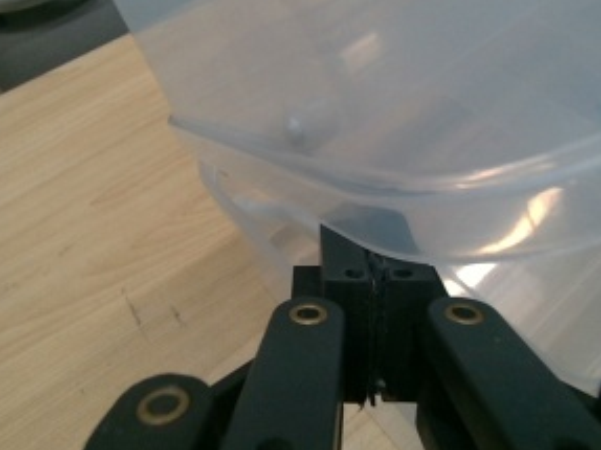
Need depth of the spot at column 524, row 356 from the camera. 6.1 cm
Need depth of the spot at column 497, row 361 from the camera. 6.0 cm
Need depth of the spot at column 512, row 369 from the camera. 5.9 cm
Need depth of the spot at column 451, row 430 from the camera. 6.8 cm
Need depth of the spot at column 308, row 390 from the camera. 5.8 cm
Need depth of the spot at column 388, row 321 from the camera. 8.3 cm
